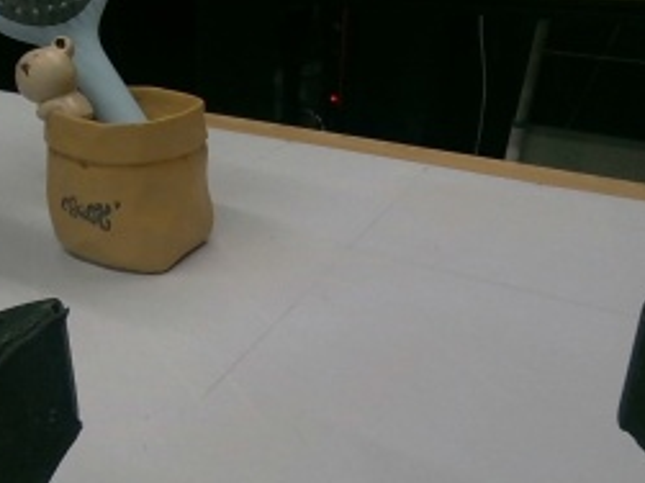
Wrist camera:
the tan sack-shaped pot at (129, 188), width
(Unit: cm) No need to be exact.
It's about 8 centimeters across.
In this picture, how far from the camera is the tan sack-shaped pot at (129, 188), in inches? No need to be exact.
10 inches, roughly.
